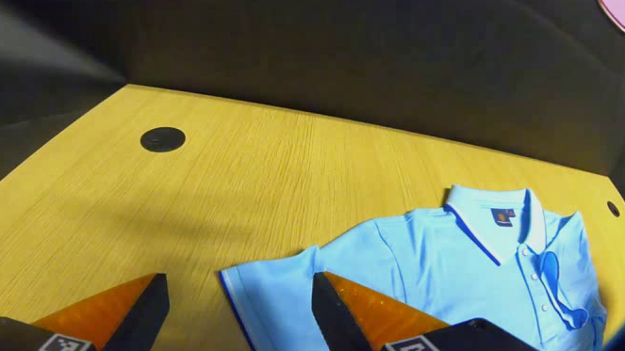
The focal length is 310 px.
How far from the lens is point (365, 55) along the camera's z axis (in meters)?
0.308

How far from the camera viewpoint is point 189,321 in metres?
0.163

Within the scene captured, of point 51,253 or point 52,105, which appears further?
point 52,105

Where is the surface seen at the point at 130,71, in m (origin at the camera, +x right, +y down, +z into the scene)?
(-0.241, -0.158, 0.329)

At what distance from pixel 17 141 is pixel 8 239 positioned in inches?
11.07

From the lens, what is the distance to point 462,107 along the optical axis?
35.8 centimetres

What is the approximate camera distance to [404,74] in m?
0.325

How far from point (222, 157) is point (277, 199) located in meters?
0.078

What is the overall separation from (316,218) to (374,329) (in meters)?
0.157

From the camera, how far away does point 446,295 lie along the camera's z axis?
217 millimetres

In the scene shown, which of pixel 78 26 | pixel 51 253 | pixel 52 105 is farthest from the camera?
pixel 52 105

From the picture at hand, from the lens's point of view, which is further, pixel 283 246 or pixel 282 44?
pixel 282 44

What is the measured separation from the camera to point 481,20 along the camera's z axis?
0.824 feet

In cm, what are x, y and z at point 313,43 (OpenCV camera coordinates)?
(0.7, -16.0, 29.8)

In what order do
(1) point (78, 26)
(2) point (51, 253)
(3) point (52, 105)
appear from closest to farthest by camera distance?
(2) point (51, 253)
(1) point (78, 26)
(3) point (52, 105)

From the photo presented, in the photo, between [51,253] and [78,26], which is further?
[78,26]

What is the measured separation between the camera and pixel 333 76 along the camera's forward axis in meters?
0.336

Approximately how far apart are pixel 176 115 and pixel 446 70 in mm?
332

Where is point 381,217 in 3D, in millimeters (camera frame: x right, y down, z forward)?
(65, 45, 273)

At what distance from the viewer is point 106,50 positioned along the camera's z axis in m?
0.286

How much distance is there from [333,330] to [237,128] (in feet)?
0.897

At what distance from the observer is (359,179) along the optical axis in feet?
1.009

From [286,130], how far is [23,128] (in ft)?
1.316
